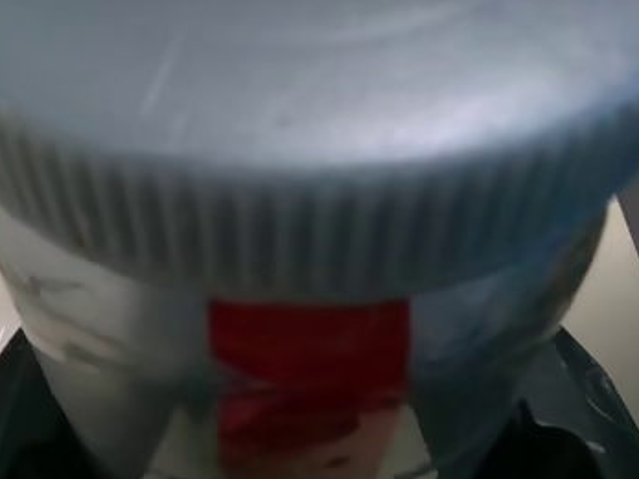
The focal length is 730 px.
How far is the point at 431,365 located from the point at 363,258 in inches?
0.69

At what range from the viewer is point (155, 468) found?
0.242ft

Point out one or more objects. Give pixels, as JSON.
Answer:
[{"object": "red label band", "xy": [308, 374]}]

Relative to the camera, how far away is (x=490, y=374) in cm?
7.1

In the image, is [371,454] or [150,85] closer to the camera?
[150,85]

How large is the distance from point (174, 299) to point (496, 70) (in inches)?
1.09

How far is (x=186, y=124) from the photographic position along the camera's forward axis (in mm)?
45

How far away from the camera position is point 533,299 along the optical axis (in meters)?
0.064

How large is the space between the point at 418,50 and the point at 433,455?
45 mm

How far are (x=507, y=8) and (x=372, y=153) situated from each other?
1.5 centimetres

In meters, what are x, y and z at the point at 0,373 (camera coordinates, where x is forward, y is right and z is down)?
(0.085, -0.039, 0.017)

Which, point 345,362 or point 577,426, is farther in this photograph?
point 577,426

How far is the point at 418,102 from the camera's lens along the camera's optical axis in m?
0.047

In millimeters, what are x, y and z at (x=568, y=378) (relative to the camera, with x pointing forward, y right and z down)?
(92, 29, 17)

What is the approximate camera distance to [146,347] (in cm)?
5.9

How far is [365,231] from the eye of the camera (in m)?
0.049

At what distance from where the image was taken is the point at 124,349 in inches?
2.37
